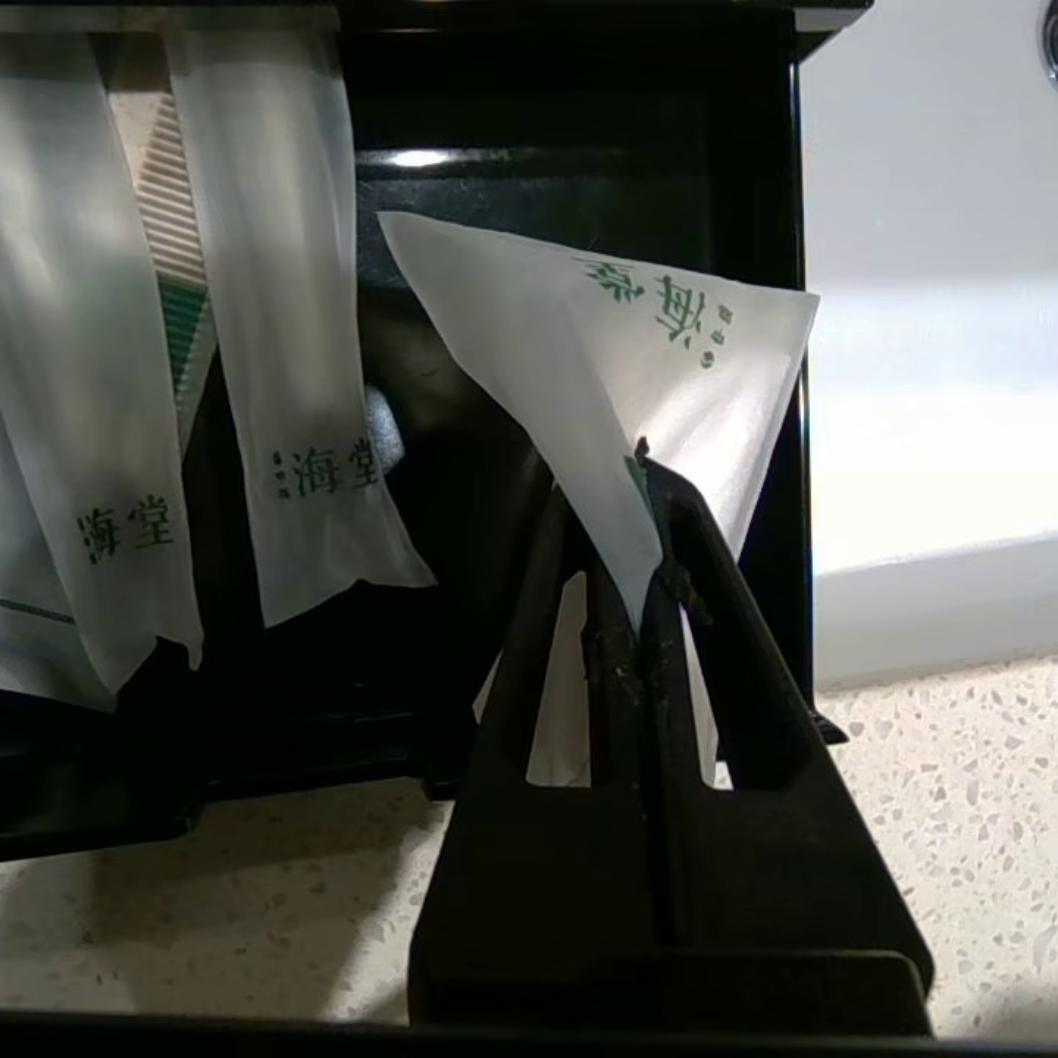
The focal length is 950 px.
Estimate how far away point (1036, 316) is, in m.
0.40
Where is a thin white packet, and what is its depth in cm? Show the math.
Position in the image: (257, 85)
Endpoints: (218, 329), (356, 306)
Span in pixels = sqrt((356 - 218)**2 + (329 - 306)**2) = 140 px
Real span ~ 2.8 cm
Depth = focal length * real span / span in pixels = 950 * 2.8 / 140 = 19.0 cm
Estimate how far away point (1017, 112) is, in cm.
40.0
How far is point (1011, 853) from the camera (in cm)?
26.6
